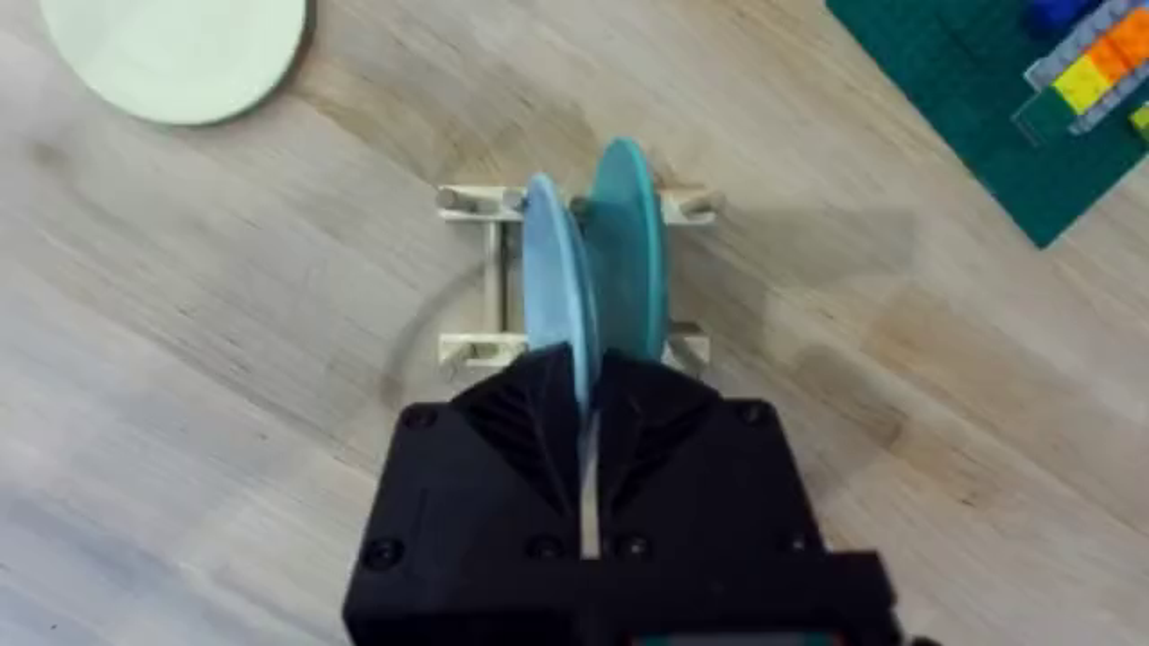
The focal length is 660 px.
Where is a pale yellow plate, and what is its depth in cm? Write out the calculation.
Location: (175, 54)
Opposite edges: (65, 62), (297, 62)
Span in pixels = 297 - 65 = 232 px
Actual span ≈ 10.1 cm
Distance = focal length · actual span / span in pixels = 660 · 10.1 / 232 = 28.7 cm
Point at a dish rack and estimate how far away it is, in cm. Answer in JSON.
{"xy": [471, 201], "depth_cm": 29.5}
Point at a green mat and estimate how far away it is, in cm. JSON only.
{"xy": [979, 108], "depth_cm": 31.1}
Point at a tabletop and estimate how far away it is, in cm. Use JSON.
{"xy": [216, 359], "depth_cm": 31.6}
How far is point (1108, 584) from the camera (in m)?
0.345
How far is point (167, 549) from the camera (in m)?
0.326
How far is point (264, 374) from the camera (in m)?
0.317
